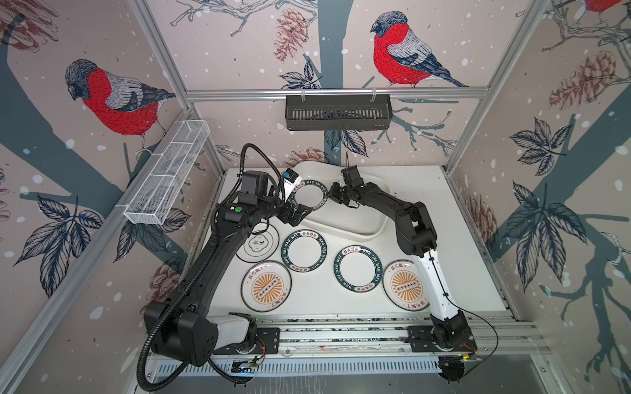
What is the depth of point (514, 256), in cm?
84.1
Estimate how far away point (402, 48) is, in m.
0.854
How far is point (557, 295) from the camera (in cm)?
68.7
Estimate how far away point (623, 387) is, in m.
0.545
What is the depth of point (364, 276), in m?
0.874
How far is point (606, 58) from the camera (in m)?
0.545
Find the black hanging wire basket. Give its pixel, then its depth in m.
(329, 111), 1.082 m
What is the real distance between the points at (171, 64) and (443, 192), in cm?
124.2
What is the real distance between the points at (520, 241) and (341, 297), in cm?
63.9
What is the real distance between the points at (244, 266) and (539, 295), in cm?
98.3
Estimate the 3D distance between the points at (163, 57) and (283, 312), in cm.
96.5
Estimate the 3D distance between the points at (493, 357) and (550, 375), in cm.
17.3
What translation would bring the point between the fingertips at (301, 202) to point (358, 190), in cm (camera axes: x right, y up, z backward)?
19.6, 3.9, -6.4
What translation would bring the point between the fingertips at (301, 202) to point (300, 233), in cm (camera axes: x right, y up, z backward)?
-2.0, -14.1, -21.0
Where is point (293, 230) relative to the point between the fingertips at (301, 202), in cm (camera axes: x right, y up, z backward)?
-5.1, -13.0, -23.0
